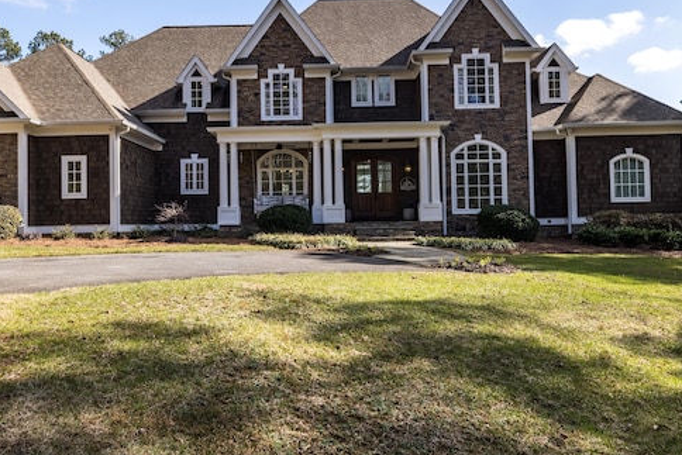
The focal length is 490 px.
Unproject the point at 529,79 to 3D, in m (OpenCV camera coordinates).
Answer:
(7.19, -5.68, 18.68)

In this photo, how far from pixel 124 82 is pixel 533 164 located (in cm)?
1796

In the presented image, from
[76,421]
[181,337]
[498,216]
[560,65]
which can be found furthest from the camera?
[560,65]

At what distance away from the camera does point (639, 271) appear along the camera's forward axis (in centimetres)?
1003

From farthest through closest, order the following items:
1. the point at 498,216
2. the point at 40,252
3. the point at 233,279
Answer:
the point at 498,216
the point at 40,252
the point at 233,279

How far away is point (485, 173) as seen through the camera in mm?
18774

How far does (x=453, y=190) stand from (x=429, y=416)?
51.3 ft

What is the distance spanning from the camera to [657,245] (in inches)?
593

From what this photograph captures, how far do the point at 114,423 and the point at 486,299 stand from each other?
4.89 metres

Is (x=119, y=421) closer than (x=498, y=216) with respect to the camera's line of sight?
Yes

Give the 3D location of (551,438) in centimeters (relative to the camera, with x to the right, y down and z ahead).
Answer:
(148, 149, 357)

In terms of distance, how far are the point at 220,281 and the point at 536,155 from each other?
53.1 feet

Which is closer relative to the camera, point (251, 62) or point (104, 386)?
point (104, 386)

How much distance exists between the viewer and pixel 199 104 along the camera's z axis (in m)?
20.6

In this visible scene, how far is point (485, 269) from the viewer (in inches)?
371

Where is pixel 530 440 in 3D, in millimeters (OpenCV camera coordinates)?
(1315, 1477, 3519)

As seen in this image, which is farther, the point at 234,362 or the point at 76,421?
the point at 234,362

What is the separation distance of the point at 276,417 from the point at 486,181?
16.7 meters

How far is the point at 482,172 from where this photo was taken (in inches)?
739

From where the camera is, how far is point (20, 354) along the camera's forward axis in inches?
164

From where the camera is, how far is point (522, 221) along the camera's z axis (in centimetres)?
1621

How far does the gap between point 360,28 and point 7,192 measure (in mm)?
15664

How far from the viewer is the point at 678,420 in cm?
397
